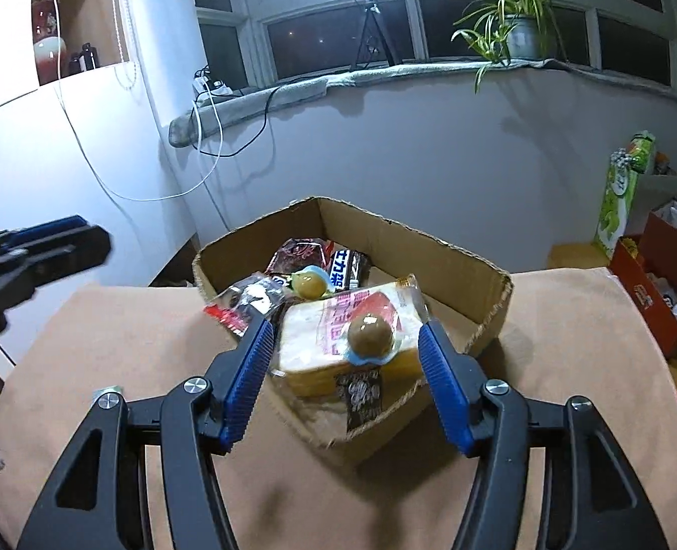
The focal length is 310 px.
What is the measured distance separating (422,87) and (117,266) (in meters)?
0.74

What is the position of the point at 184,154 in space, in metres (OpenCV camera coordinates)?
(-0.395, -0.300, 0.675)

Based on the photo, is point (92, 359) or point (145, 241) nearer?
point (92, 359)

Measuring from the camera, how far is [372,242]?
31.5 centimetres

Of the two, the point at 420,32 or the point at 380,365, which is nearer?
the point at 380,365

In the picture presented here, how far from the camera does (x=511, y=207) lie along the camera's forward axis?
2.029 ft

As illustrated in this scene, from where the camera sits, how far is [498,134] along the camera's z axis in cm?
52.6

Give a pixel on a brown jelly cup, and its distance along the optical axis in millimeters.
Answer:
[370, 335], 179 millimeters

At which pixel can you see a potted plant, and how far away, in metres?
[517, 25], 0.347 metres

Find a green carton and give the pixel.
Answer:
[620, 200]

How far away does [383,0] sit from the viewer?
0.90 metres

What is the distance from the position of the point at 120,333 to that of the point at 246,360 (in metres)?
0.34

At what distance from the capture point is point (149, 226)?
64.5 centimetres

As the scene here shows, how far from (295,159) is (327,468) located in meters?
0.61

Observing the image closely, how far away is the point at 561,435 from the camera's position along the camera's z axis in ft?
0.19

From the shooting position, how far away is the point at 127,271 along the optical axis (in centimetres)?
57.9

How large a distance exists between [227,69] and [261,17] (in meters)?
0.31

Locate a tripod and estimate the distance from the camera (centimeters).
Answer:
(367, 35), 52.1 centimeters

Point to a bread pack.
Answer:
(321, 352)

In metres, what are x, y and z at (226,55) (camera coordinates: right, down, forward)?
(-0.471, -0.891, 0.980)

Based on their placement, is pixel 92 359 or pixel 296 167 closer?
pixel 92 359

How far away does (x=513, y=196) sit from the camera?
1.971ft
